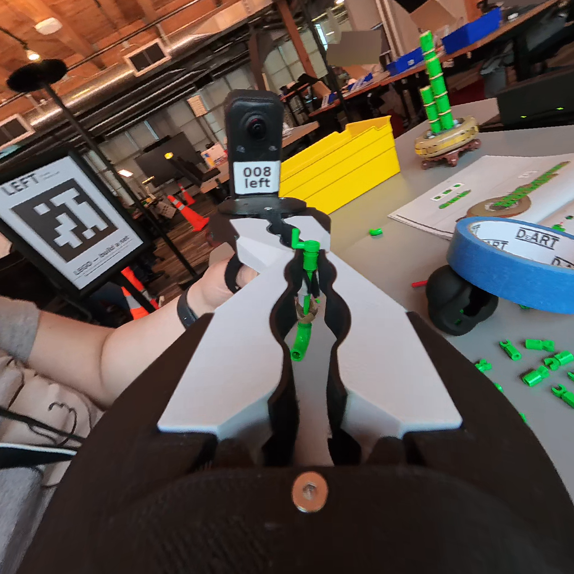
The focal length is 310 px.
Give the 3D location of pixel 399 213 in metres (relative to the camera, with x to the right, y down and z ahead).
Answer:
(0.167, -0.109, 0.429)

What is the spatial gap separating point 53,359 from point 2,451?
0.145 meters

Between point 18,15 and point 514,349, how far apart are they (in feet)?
20.336

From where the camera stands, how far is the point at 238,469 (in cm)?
5.6

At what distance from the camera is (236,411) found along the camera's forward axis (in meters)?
0.069

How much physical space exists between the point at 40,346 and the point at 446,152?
59.7 cm

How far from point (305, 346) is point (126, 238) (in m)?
0.863

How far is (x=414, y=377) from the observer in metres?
0.072

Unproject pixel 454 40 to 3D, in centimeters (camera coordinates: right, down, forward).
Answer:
(105.9, -155.3, 178.2)

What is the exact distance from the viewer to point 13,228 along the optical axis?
0.719m

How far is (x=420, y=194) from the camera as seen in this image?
1.469 ft

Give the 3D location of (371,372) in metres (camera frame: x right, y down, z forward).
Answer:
(0.021, 0.021, 0.074)

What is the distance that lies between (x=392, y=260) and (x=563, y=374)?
201 millimetres

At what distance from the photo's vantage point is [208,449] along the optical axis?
0.064 metres

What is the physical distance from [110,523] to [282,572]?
0.027 metres

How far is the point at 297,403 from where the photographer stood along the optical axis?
253 mm

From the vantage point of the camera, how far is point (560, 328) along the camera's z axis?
0.182m

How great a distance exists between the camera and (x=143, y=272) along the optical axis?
3450 millimetres
